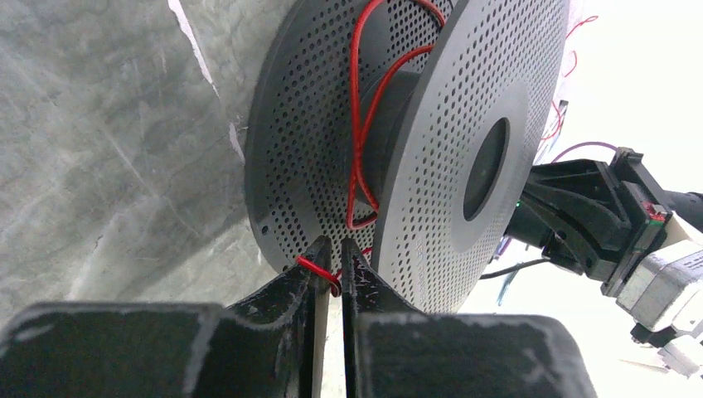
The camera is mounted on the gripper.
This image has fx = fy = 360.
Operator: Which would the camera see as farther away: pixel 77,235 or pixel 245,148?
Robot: pixel 245,148
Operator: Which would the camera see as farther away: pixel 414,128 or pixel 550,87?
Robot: pixel 550,87
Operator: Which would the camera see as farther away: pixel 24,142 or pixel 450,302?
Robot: pixel 450,302
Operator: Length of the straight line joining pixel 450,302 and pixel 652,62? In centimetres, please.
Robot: 62.3 cm
